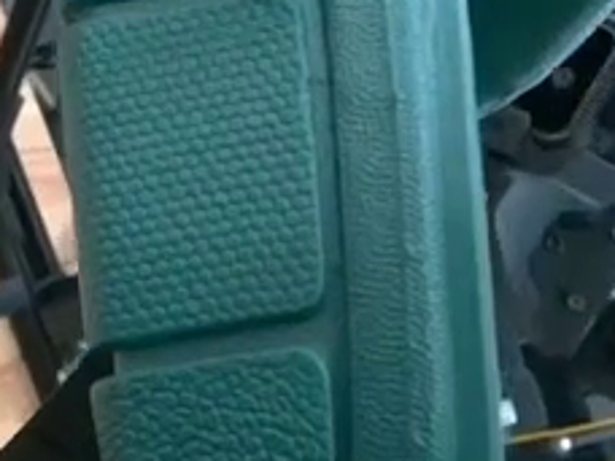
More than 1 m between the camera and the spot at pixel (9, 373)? nope
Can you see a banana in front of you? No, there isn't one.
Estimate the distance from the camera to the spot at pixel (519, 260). approximately 0.277 m
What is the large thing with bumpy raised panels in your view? It's a teal-green molded item with textured panels, but I can't tell exactly what it is.
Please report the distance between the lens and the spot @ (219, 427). approximately 0.065 m
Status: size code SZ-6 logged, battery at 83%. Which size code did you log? SZ-6
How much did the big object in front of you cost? I can't tell its price.
